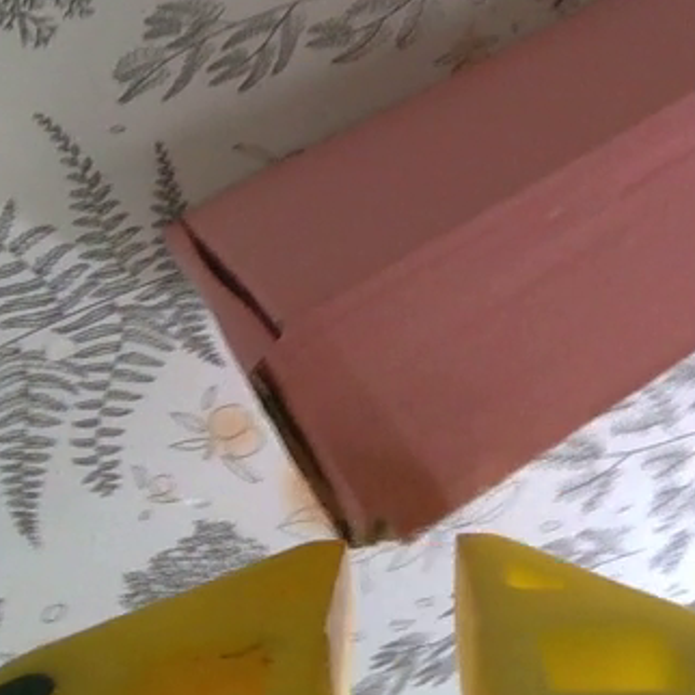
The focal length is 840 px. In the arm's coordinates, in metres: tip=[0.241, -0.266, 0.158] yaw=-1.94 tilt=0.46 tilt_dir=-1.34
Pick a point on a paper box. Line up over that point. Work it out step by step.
Paper box: at (456, 307)
Where the gripper would land: (384, 550)
Error right in the image ~ 0.012 m
Error up in the image ~ 0.026 m
Image right, in the arm's axes = (cos(yaw), sin(yaw)) = (cos(-1.94), sin(-1.94)) = (-0.361, -0.933)
Image up, in the arm's axes = (-sin(yaw), cos(yaw)) = (0.933, -0.361)
Move = error right * image right + error up * image up = 0.012 * (-0.361, -0.933) + 0.026 * (0.933, -0.361) = (0.020, -0.021) m
Target = tip + move = (0.241, -0.266) + (0.020, -0.021) = (0.261, -0.287) m
Length of the move = sqrt(0.020**2 + (-0.021)**2) = 0.029 m
Lined up to begin with (within 0.02 m)? 0.029 >= 0.02, so no
